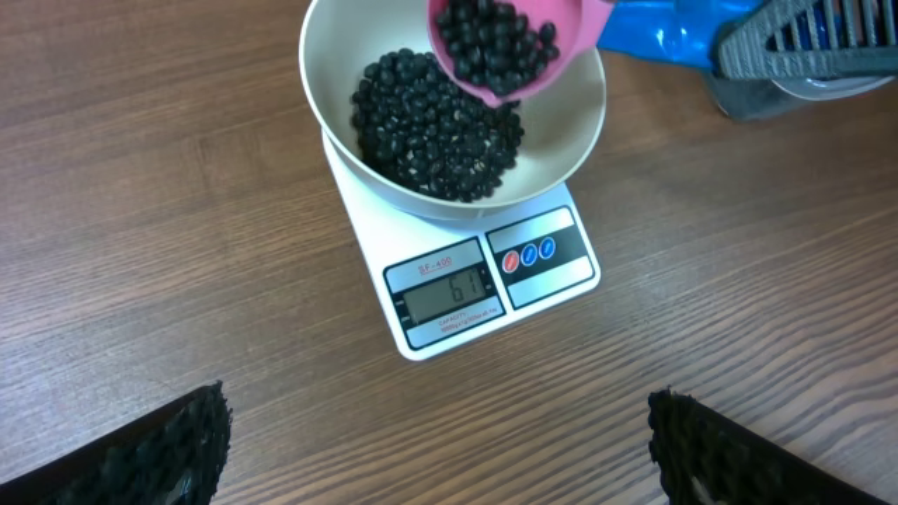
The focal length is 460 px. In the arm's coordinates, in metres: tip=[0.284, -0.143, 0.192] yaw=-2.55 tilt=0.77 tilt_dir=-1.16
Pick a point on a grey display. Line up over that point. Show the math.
Grey display: pixel (456, 289)
Where the gripper would land: (393, 400)
Gap right in the picture: about 0.036 m
Gap up in the picture: about 0.068 m
Picture right, in the arm's axes = (cos(yaw), sin(yaw)) = (cos(-2.55), sin(-2.55)) = (-0.830, -0.558)
Picture up, in the arm's axes = (-sin(yaw), cos(yaw)) = (0.558, -0.830)
Move = gap right * picture right + gap up * picture up = 0.036 * (-0.830, -0.558) + 0.068 * (0.558, -0.830) = (0.008, -0.077) m
Target = tip + move = (0.284, -0.143) + (0.008, -0.077) = (0.292, -0.220) m
Length of the move = sqrt(0.008^2 + (-0.077)^2) = 0.077 m
Lined up to begin with (within 0.02 m)? 0.077 >= 0.02, so no
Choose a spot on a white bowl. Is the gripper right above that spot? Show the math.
White bowl: pixel (354, 30)
Where the gripper would land: (393, 400)
Gap right in the picture: about -0.038 m
Gap up in the picture: about 0.210 m
Picture right, in the arm's axes = (cos(yaw), sin(yaw)) = (cos(-2.55), sin(-2.55)) = (-0.830, -0.558)
Picture up, in the arm's axes = (-sin(yaw), cos(yaw)) = (0.558, -0.830)
Move = gap right * picture right + gap up * picture up = -0.038 * (-0.830, -0.558) + 0.210 * (0.558, -0.830) = (0.149, -0.153) m
Target = tip + move = (0.284, -0.143) + (0.149, -0.153) = (0.433, -0.296) m
Length of the move = sqrt(0.149^2 + (-0.153)^2) = 0.214 m
Lined up (within 0.02 m)? 0.214 >= 0.02, so no
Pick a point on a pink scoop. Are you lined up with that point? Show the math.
Pink scoop: pixel (575, 25)
Where the gripper would land: (393, 400)
Gap right in the picture: about 0.061 m
Gap up in the picture: about 0.154 m
Picture right, in the arm's axes = (cos(yaw), sin(yaw)) = (cos(-2.55), sin(-2.55)) = (-0.830, -0.558)
Picture up, in the arm's axes = (-sin(yaw), cos(yaw)) = (0.558, -0.830)
Move = gap right * picture right + gap up * picture up = 0.061 * (-0.830, -0.558) + 0.154 * (0.558, -0.830) = (0.035, -0.162) m
Target = tip + move = (0.284, -0.143) + (0.035, -0.162) = (0.319, -0.305) m
Length of the move = sqrt(0.035^2 + (-0.162)^2) = 0.166 m
Lined up (within 0.02 m)? 0.166 >= 0.02, so no
